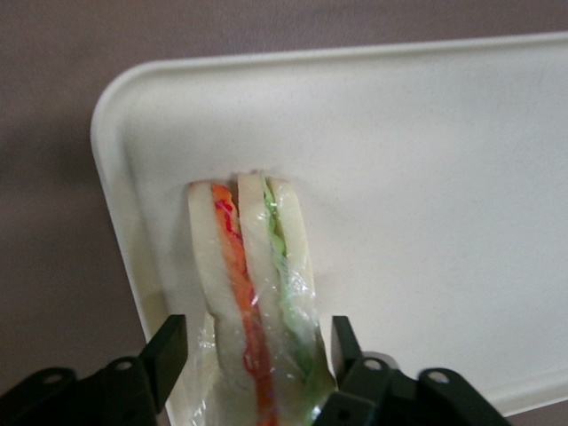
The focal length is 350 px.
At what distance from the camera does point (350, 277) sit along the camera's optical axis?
20.6 cm

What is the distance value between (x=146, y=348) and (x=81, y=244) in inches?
2.98

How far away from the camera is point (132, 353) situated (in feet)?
0.640

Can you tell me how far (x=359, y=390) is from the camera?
9.8 centimetres

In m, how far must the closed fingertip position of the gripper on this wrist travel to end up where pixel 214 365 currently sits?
0.026

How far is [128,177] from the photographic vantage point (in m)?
0.161

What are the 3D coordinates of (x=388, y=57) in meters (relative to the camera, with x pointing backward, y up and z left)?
(-0.169, 0.079, -0.050)

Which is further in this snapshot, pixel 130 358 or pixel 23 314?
pixel 23 314

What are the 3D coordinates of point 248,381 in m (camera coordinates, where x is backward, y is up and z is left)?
(-0.141, -0.067, 0.015)

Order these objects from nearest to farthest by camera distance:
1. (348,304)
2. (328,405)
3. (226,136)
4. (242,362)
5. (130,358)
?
1. (328,405)
2. (130,358)
3. (242,362)
4. (226,136)
5. (348,304)

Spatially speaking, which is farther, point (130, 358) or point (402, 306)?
point (402, 306)

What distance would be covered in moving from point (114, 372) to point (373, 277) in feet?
0.486

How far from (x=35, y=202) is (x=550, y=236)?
303 millimetres

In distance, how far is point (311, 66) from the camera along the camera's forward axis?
0.535ft

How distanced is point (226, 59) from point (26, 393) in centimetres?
14.2

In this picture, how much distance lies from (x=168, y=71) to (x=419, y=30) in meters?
0.123

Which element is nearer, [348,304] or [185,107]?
[185,107]

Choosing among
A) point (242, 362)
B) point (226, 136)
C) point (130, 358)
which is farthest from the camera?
point (226, 136)

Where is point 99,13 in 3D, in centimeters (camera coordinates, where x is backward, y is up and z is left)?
(-14.1, 8.4, 7.7)

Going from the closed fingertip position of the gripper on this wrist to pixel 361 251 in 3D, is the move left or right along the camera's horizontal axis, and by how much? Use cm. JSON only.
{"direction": "right", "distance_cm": 5.6}

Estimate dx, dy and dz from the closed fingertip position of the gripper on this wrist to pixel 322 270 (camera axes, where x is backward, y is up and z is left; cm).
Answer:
(-3.7, 2.2, -3.3)

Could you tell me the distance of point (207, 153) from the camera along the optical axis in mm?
166

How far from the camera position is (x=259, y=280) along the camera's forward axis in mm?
146

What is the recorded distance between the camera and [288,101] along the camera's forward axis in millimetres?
166

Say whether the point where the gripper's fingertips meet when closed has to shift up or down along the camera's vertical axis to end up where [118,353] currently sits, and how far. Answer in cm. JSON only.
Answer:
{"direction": "down", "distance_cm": 2.4}

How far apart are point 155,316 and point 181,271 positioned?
0.101 ft

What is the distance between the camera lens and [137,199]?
16.6 cm
